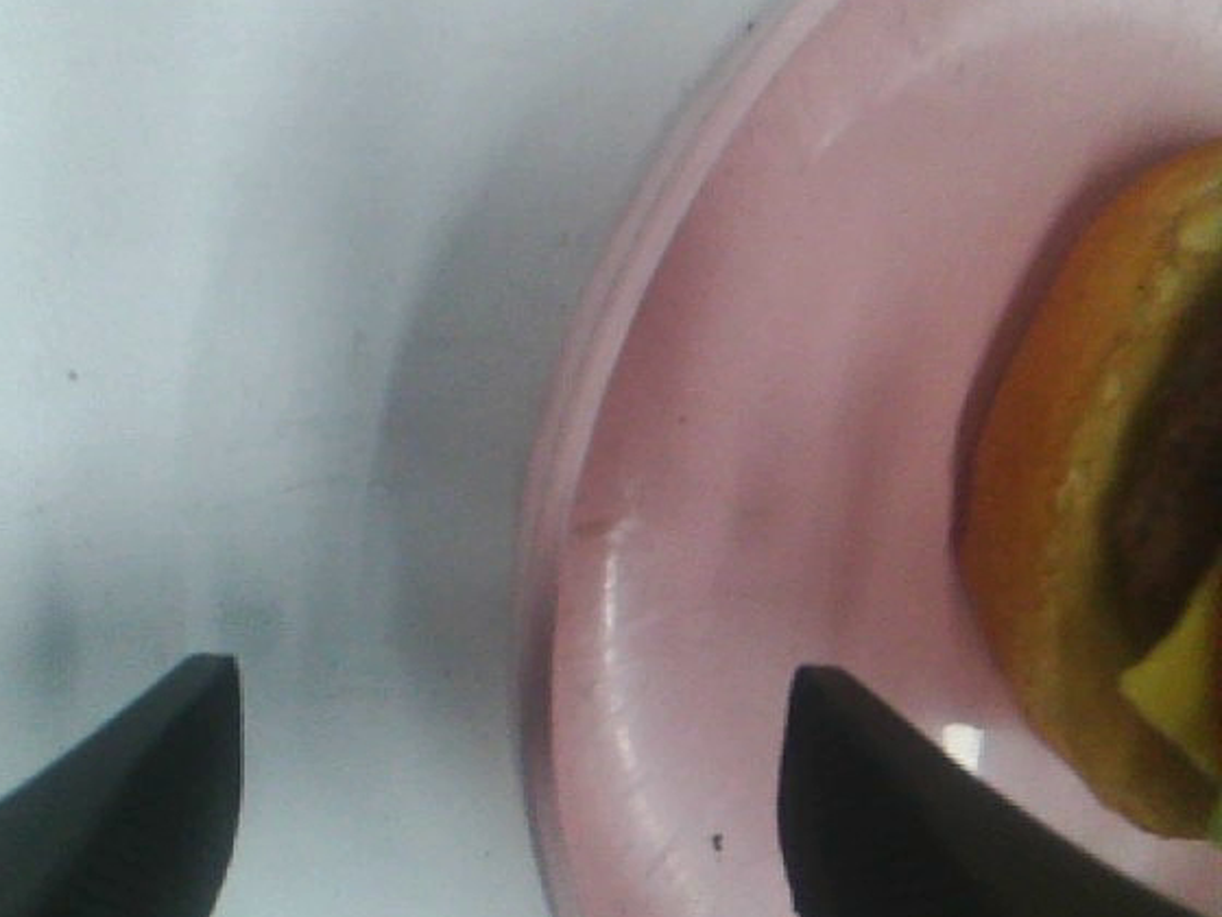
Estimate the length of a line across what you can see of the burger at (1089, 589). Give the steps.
Real size ≈ 7.4 cm
Opposite edges: (1089, 223), (1089, 787)
Size in the image = 787 − 223 = 564 px
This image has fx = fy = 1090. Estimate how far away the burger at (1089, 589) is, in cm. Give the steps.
Distance from the camera = focal length × real size / size in the image = 1090 × 7.4 / 564 = 14.3 cm
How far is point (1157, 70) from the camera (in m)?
0.154
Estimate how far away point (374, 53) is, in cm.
12.8
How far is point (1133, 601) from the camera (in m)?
0.132
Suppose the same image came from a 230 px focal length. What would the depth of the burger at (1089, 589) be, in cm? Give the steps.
Distance from the camera = focal length × real size / size in the image = 230 × 7.4 / 564 = 3.0 cm
